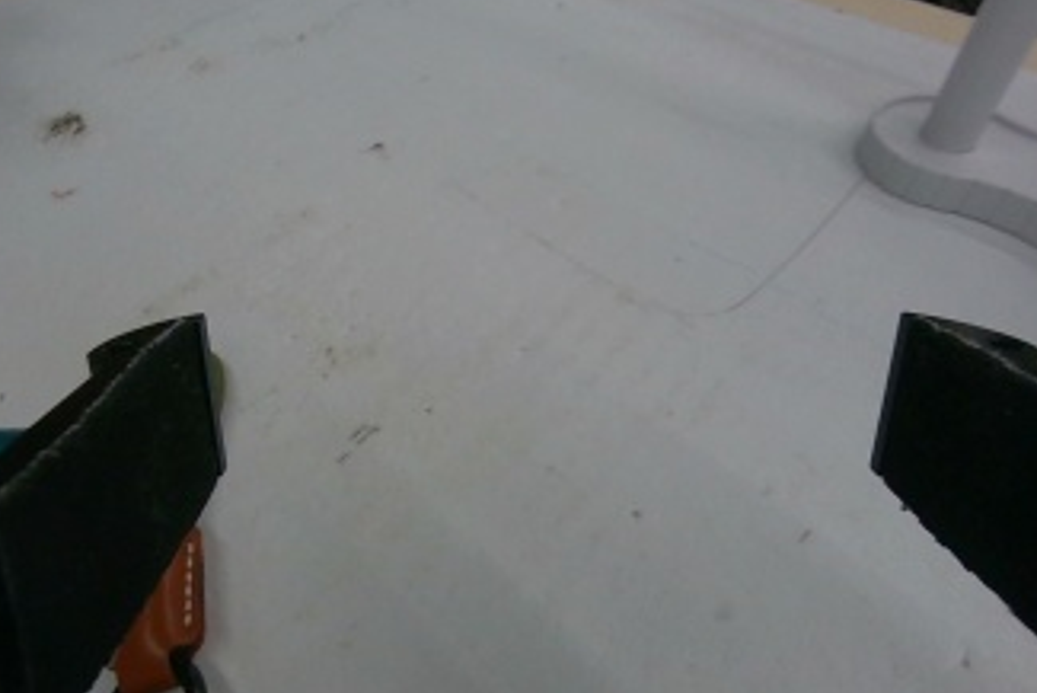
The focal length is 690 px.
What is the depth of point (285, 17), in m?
0.39
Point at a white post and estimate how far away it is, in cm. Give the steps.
Position in the image: (1009, 1)
Edge pixels: (978, 13), (1029, 45)
Apparent size = sqrt((1029 - 978)^2 + (45 - 13)^2) = 60 px
True size ≈ 2.0 cm
Distance = focal length * true size / apparent size = 690 * 2.0 / 60 = 23.0 cm
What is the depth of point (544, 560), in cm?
18.5
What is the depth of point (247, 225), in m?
0.28
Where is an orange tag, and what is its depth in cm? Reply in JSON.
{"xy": [164, 633], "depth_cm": 16.1}
